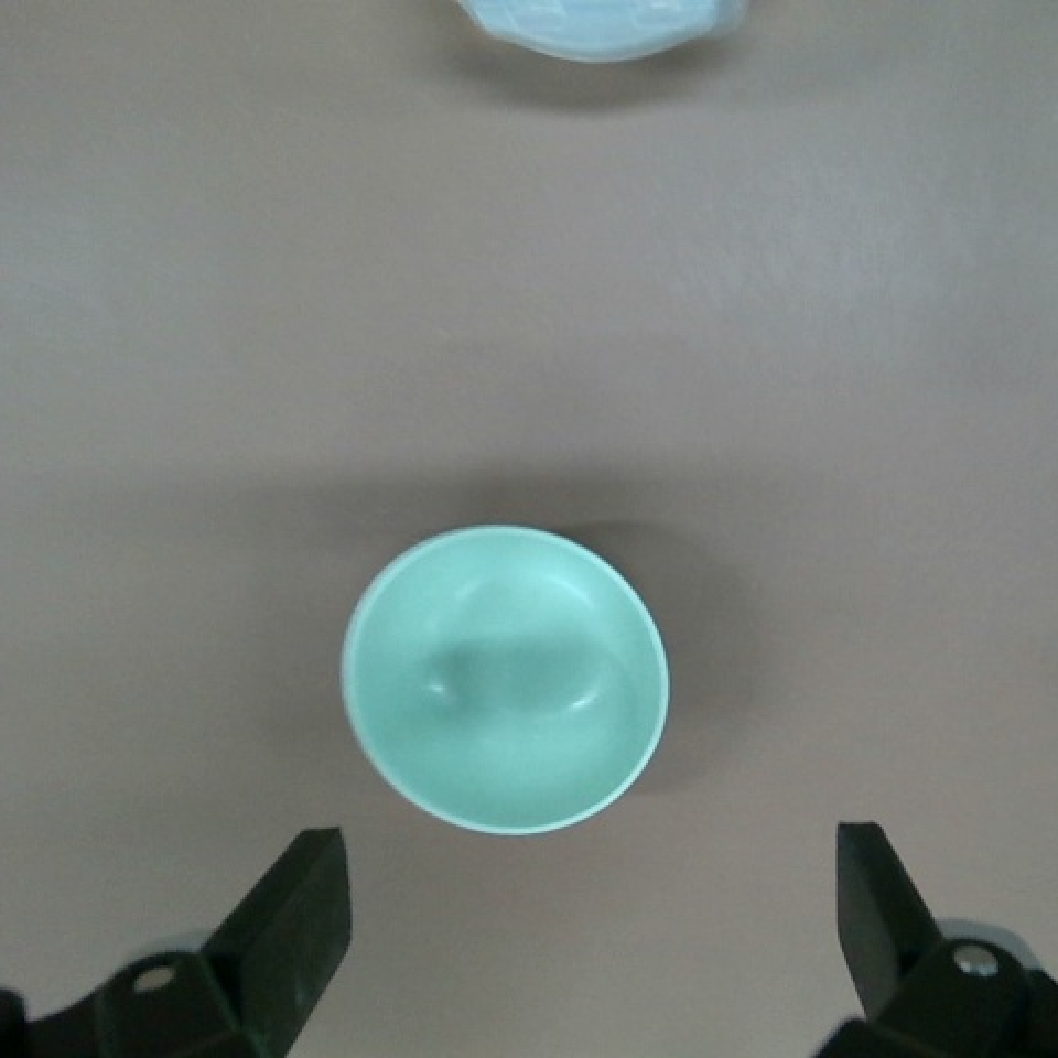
- What's the actual width across the green bowl, in centimetres?
- about 13.4 cm
- What's the depth to the green bowl, in centimetres?
- about 40.1 cm
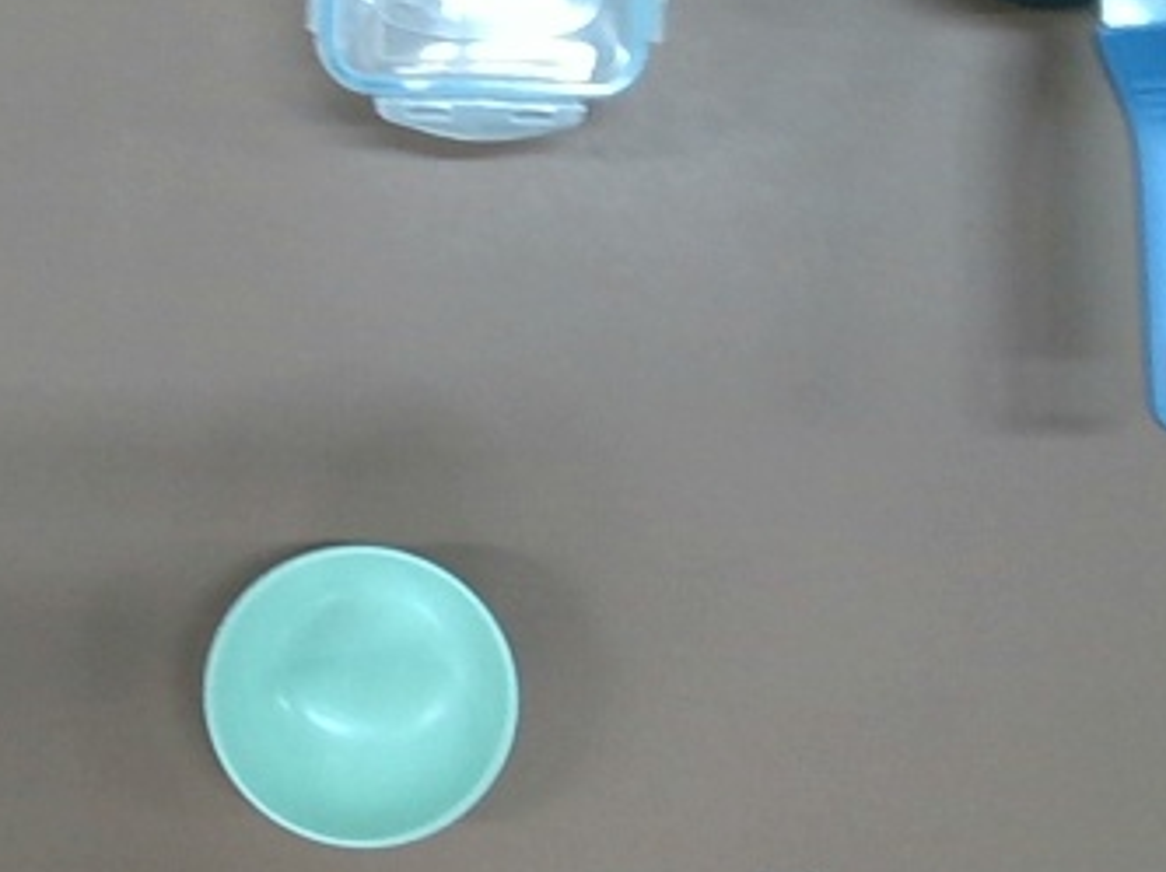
- What's the depth to the green bowl, in centimetres?
- about 63.5 cm
